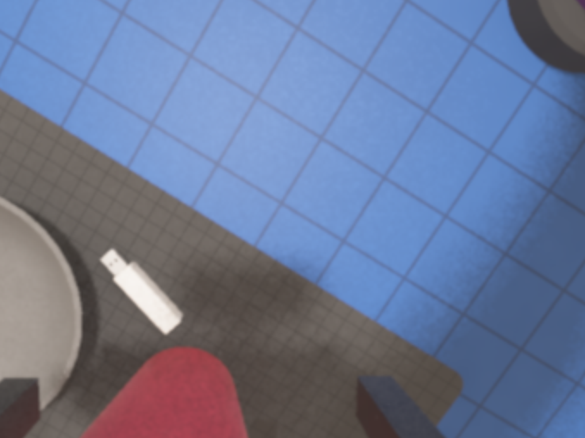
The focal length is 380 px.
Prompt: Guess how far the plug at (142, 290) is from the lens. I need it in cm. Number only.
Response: 18.5

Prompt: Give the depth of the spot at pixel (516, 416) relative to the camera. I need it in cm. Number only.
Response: 23.9

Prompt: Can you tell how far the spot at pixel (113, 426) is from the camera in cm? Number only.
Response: 11.8

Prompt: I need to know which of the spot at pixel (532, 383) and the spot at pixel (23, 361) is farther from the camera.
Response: spot at pixel (532, 383)

